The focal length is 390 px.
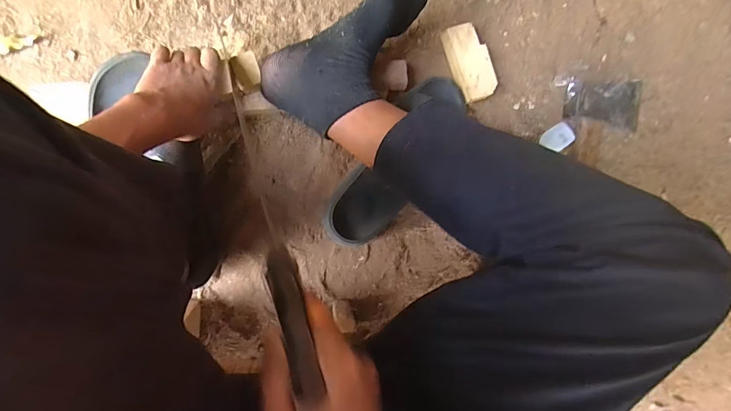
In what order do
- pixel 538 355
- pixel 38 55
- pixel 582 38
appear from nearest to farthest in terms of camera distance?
pixel 538 355 → pixel 38 55 → pixel 582 38

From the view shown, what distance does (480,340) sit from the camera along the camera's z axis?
1.144ft

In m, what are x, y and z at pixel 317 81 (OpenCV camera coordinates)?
(-0.052, -0.134, 0.422)

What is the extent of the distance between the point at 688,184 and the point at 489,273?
48.4 cm

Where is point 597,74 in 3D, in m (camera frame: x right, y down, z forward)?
(0.351, -0.198, 0.594)

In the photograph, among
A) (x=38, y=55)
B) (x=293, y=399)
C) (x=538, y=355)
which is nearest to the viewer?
(x=293, y=399)

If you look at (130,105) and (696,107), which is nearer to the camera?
(130,105)

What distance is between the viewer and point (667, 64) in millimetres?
591

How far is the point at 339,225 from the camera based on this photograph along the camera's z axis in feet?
1.70

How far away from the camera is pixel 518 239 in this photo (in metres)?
0.35

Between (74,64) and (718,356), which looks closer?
(74,64)

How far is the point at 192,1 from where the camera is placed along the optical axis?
1.684 ft

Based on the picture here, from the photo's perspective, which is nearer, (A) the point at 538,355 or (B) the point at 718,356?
(A) the point at 538,355

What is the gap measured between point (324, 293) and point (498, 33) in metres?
0.46

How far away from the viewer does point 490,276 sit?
36.1cm

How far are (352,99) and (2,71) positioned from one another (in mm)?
449

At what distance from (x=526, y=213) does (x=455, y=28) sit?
320mm

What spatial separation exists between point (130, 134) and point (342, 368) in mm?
257

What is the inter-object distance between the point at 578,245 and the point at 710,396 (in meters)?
0.62

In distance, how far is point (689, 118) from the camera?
60.2 centimetres

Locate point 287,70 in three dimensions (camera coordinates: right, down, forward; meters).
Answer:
(-0.087, -0.151, 0.439)

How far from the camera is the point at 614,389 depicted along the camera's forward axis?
0.31 metres

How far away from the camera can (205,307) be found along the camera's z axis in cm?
53.2
